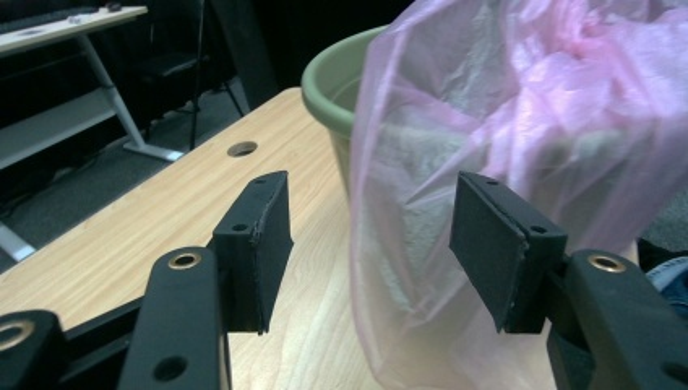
**Do you think point (x=10, y=260) or point (x=210, y=176) is closer to the camera?
A. point (x=210, y=176) B. point (x=10, y=260)**
A. point (x=210, y=176)

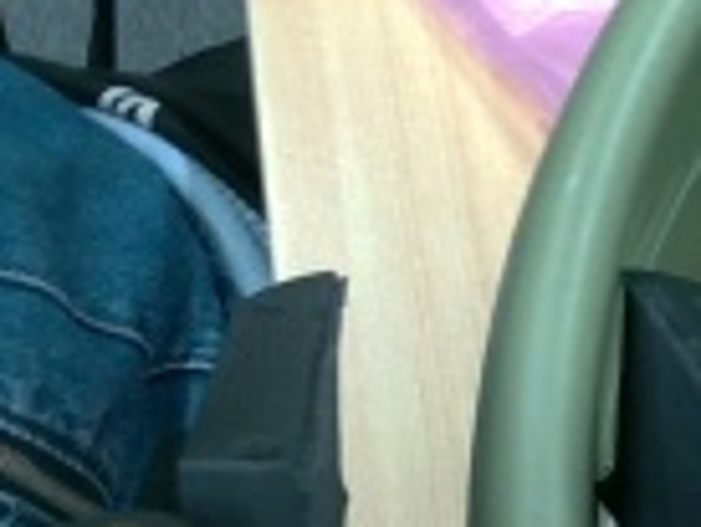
**Do you think point (x=299, y=243) or point (x=53, y=330) is closer to the camera?
A. point (x=53, y=330) B. point (x=299, y=243)**
A. point (x=53, y=330)

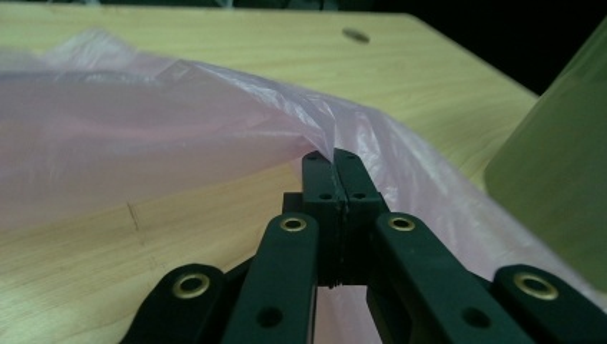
**Do you think point (x=175, y=237) or point (x=506, y=290) is closer to the camera?
A. point (x=506, y=290) B. point (x=175, y=237)**
A. point (x=506, y=290)

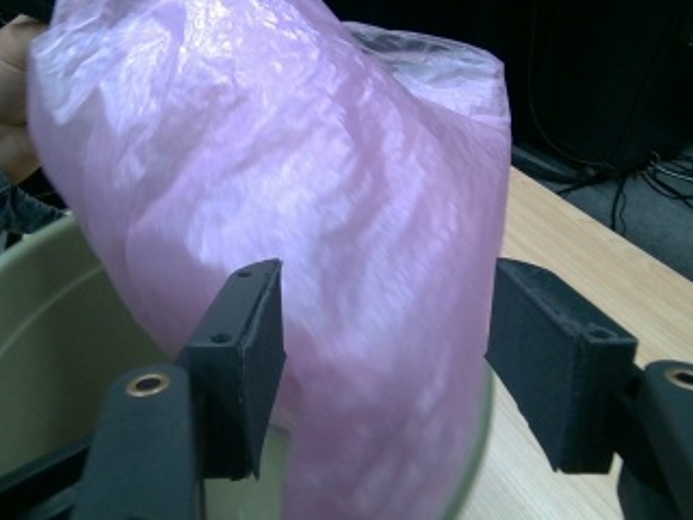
**Do you think point (x=118, y=53) or the pink bag at (x=323, y=217) is closer to the camera?
A. point (x=118, y=53) B. the pink bag at (x=323, y=217)**
B. the pink bag at (x=323, y=217)

